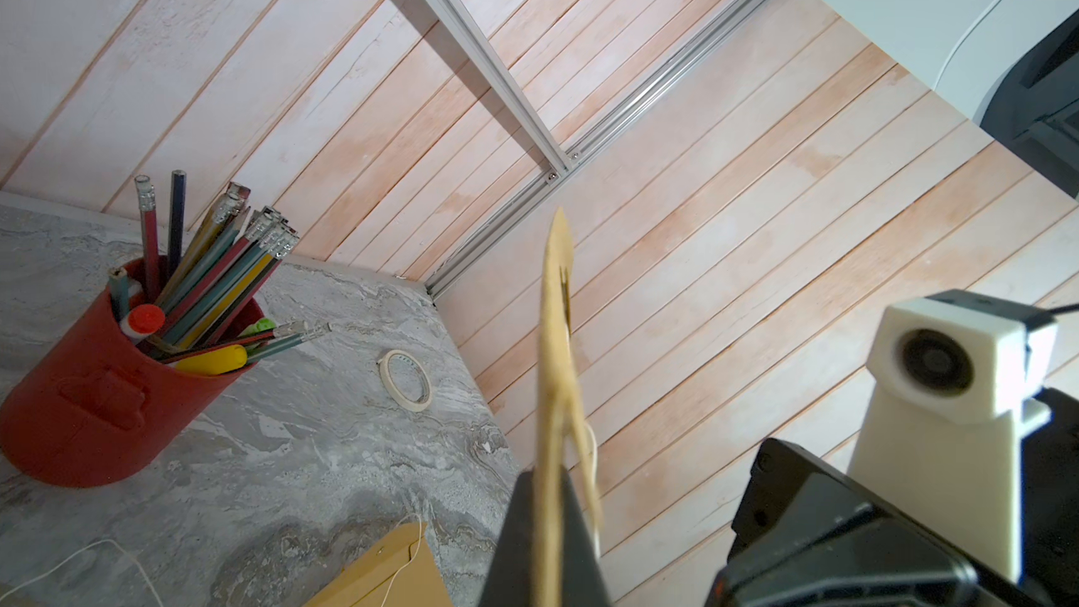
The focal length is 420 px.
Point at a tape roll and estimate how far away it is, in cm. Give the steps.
Position in the image: (417, 405)
Edges: (386, 353), (426, 407)
Size in the image = sqrt((426 - 386)^2 + (407 - 353)^2) = 67 px
True size: about 9.4 cm
Depth = focal length * true size / size in the image = 420 * 9.4 / 67 = 58.9 cm
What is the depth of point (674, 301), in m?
0.78
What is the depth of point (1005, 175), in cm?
65.3
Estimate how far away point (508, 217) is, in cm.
87.5
